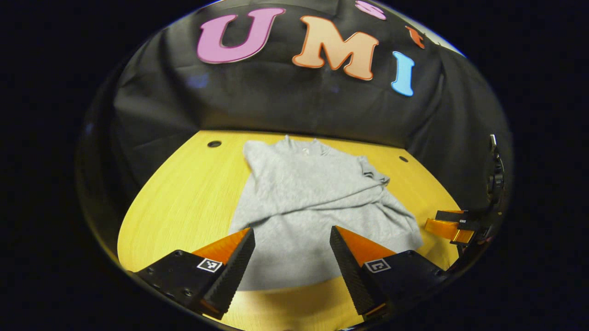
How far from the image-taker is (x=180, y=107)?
414mm

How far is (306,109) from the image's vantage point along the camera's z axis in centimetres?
49.2

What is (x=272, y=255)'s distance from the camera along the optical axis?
0.622 ft

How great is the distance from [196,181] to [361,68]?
658 mm

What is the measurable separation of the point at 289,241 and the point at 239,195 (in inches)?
5.94

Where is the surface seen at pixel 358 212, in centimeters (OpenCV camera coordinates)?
(13.6, 10.6, 28.0)

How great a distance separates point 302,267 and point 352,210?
170mm

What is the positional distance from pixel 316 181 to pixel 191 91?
58.6cm

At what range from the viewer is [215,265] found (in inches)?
2.34

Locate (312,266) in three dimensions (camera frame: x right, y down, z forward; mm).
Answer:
(27, 171, 178)

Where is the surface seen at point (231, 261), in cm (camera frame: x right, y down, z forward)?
(-4.2, 7.0, 7.4)

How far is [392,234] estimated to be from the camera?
22.7cm

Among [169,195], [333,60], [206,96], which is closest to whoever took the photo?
[169,195]

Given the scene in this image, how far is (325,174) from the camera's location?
0.354m

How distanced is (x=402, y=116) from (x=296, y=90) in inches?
19.15

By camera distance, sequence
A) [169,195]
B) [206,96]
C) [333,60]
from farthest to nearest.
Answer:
1. [206,96]
2. [333,60]
3. [169,195]

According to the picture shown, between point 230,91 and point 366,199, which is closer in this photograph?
point 366,199

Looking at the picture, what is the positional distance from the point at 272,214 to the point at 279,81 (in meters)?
0.455

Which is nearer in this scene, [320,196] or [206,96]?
[320,196]

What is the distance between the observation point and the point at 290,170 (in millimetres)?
337

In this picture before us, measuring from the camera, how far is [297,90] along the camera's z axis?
439 millimetres

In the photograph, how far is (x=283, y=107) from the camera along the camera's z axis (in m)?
0.484

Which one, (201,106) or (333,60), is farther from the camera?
(201,106)
